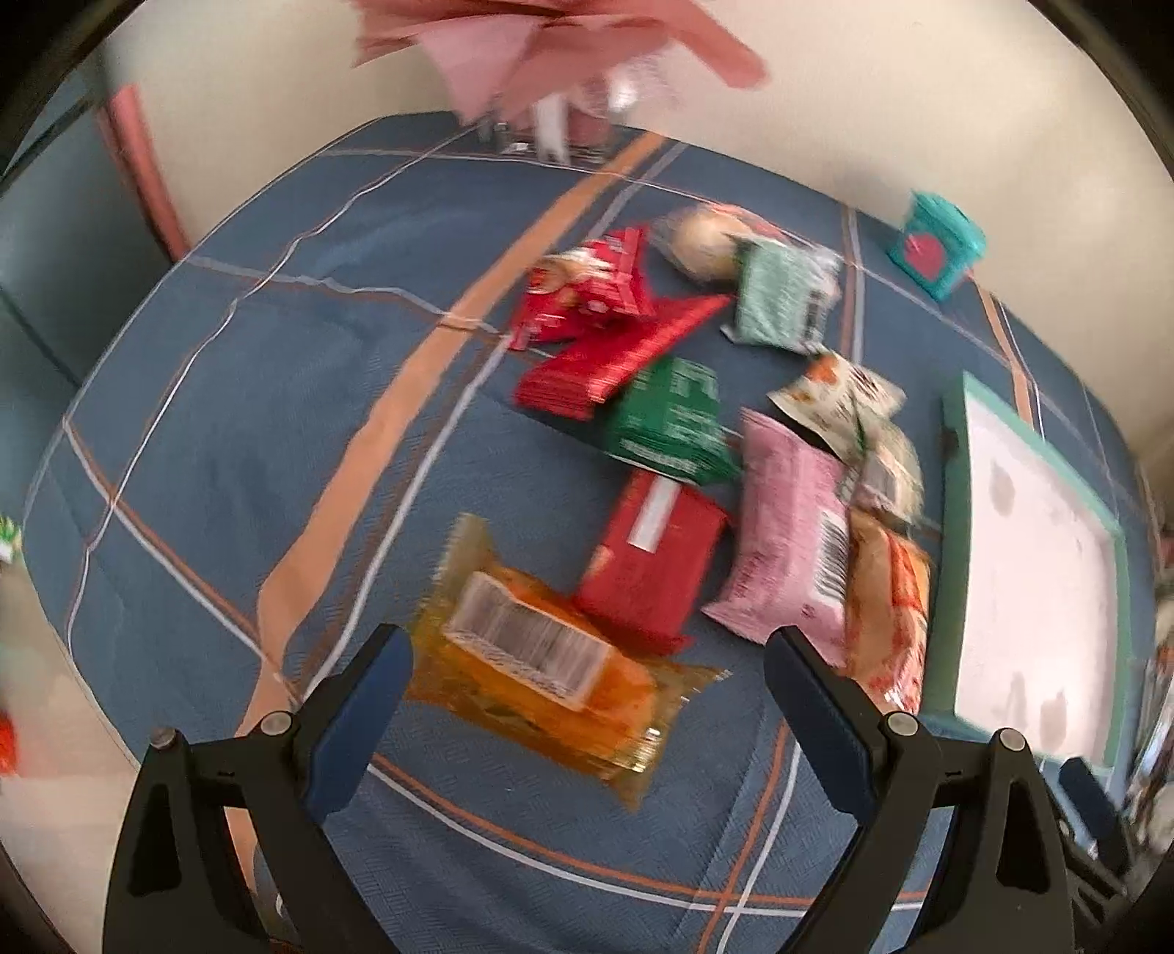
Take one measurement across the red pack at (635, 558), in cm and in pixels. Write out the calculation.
Physical size ≈ 4.3 cm
Endpoints: (600, 543), (699, 587)
Size in pixels = √((699 - 600)² + (587 - 543)²) = 108 px
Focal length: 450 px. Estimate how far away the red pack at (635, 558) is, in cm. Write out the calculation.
Depth = focal length · physical size / size in pixels = 450 · 4.3 / 108 = 17.9 cm
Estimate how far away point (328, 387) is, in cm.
23.4
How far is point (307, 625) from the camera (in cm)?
18.0
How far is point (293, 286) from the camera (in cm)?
27.5
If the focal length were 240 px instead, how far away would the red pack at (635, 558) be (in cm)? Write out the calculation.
Depth = focal length · physical size / size in pixels = 240 · 4.3 / 108 = 9.6 cm
